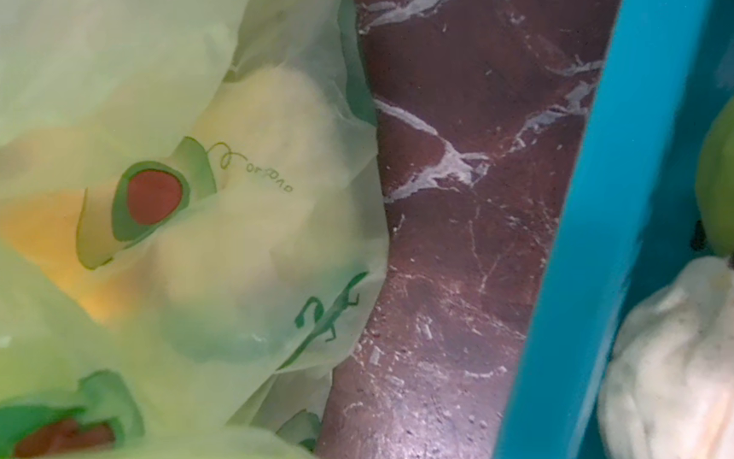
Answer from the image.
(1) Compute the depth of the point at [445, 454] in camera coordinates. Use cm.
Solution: I'd estimate 23.4 cm.
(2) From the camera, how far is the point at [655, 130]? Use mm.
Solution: Somewhere near 108 mm.
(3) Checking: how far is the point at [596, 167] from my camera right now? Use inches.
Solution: Maybe 4.4 in.
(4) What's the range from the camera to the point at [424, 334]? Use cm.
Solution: 23.2 cm from the camera.
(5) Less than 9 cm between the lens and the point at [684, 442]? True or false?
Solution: False
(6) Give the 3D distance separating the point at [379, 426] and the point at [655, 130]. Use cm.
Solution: That's roughly 16.7 cm.
